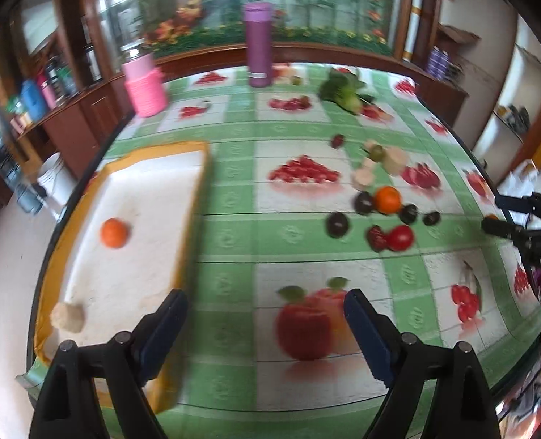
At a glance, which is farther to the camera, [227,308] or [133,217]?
[133,217]

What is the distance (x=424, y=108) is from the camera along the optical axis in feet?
1.506

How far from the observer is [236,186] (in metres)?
0.268

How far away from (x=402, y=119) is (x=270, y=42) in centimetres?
33.7

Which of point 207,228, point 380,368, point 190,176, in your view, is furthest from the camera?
point 190,176

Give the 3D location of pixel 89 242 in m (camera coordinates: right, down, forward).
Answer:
(-0.236, 0.027, 0.219)

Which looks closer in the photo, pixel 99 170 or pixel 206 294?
pixel 206 294

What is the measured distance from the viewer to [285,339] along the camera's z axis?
6.62 inches

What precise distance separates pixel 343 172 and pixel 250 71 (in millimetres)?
348

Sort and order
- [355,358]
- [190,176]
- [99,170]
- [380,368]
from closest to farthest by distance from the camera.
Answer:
[380,368] → [355,358] → [190,176] → [99,170]

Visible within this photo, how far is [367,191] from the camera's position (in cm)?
24.0

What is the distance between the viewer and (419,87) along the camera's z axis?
992mm

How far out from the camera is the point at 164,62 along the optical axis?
2.934 feet

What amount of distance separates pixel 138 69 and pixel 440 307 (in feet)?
2.005

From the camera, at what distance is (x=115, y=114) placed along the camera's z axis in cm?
105.4

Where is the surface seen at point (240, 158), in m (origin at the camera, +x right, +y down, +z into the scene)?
(-0.041, -0.085, 0.299)

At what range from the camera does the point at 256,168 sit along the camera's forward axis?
286 mm

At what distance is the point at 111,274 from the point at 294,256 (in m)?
0.203

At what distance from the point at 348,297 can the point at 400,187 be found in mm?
239

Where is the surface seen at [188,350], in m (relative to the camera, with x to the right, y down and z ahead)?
(-0.071, 0.113, 0.159)

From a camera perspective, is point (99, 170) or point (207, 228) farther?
point (99, 170)

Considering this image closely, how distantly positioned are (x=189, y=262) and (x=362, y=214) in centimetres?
19.4

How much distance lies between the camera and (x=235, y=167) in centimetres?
28.9
